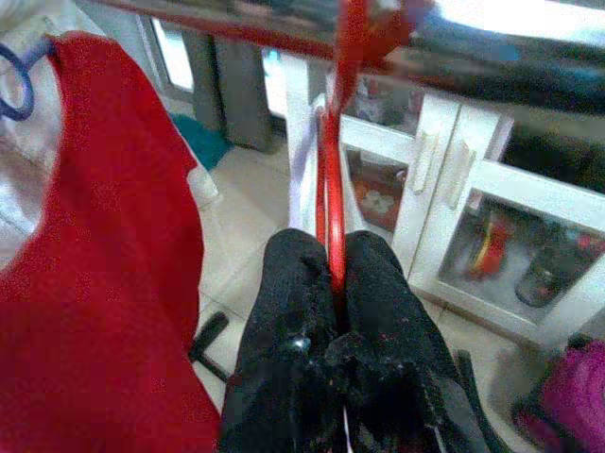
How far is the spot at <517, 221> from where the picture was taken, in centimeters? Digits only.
82.8
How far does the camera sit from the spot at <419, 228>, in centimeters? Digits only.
90.7
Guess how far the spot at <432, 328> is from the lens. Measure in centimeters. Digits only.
6.6
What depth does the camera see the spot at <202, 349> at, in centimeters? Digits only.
94.9
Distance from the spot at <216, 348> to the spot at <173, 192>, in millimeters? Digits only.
642
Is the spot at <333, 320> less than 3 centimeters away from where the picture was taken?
nope
